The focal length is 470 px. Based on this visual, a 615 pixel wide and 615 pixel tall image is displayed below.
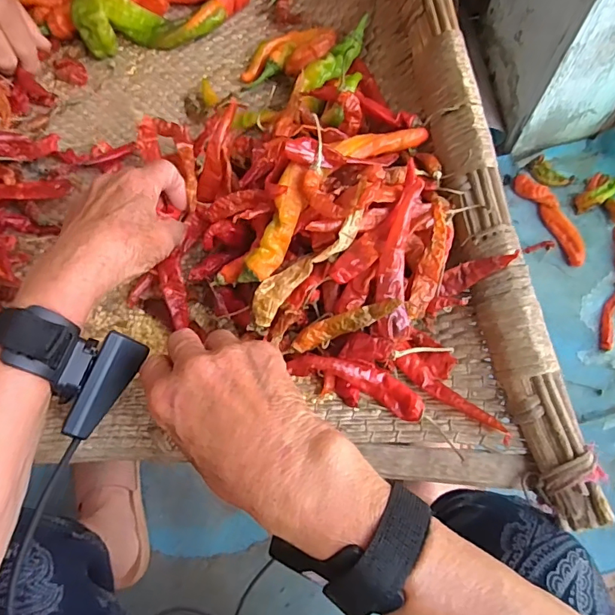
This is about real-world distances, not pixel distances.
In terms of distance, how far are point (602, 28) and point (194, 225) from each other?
64.9 centimetres

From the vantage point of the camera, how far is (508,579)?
0.725ft

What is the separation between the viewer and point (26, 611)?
0.269 m

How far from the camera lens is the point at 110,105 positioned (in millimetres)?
483

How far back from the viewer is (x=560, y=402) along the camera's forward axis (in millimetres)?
313

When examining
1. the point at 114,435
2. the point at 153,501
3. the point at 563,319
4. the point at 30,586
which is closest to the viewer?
the point at 30,586

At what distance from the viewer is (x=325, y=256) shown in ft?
1.078

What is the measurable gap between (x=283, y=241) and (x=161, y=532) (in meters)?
0.555

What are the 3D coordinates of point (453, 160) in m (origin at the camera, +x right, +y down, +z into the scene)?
(0.112, -0.112, 0.362)

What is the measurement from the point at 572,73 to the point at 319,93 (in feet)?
1.788

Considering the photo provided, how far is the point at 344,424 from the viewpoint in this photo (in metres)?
0.341

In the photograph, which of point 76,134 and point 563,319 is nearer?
point 76,134

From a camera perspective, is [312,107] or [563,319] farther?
[563,319]

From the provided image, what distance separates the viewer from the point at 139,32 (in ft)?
1.664

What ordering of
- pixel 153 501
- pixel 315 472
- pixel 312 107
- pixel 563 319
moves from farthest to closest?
1. pixel 563 319
2. pixel 153 501
3. pixel 312 107
4. pixel 315 472

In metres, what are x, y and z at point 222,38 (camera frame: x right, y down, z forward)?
(-0.092, -0.293, 0.517)

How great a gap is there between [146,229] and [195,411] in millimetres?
141

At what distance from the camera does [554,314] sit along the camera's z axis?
813 mm

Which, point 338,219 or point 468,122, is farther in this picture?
point 468,122

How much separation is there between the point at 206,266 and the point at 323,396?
137 millimetres

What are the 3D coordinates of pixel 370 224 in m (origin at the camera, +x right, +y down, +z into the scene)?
(0.045, -0.060, 0.339)

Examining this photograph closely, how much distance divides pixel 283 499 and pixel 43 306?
0.560 ft

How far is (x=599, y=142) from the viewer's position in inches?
36.14
